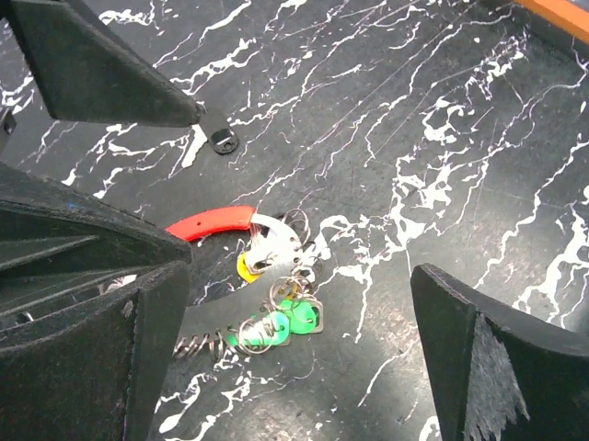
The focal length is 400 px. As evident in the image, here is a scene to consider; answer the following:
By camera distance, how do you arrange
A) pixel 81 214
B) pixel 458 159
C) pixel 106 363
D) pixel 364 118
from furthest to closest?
pixel 364 118 > pixel 458 159 > pixel 81 214 > pixel 106 363

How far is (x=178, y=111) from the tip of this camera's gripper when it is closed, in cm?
12.2

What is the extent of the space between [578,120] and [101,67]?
0.326 metres

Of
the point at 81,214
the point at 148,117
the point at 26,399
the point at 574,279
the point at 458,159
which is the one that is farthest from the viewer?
the point at 458,159

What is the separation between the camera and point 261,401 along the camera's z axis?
25.6 cm

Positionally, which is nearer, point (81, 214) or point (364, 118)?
point (81, 214)

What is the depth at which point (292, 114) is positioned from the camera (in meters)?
0.333

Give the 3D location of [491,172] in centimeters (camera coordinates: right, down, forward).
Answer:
(14.7, -3.6, 28.9)

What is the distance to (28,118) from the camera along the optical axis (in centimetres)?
37.2

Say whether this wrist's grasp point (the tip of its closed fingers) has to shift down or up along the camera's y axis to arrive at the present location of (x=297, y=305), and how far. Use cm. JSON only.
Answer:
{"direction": "down", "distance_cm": 3.9}

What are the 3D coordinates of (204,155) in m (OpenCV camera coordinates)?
(-0.072, -0.053, 0.330)

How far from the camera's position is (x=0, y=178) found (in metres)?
0.122

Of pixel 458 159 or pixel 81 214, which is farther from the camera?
pixel 458 159

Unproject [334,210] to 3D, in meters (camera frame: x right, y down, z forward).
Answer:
(0.030, -0.007, 0.296)

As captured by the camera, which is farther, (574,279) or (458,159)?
(458,159)

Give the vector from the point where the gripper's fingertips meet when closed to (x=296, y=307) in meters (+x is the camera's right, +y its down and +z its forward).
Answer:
(0.000, 0.040, 0.123)

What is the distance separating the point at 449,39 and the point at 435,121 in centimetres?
8.7

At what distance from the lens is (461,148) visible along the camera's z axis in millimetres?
299

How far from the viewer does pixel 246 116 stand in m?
0.339

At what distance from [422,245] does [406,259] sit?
0.051 feet

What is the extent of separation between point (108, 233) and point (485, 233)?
239 millimetres

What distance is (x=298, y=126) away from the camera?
328 mm

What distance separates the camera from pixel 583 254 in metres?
0.257

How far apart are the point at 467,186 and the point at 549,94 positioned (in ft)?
0.359

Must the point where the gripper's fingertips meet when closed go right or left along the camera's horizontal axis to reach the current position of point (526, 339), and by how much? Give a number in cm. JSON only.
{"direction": "right", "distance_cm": 4.1}

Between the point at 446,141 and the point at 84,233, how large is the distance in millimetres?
260

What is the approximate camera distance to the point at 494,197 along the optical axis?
0.281 meters
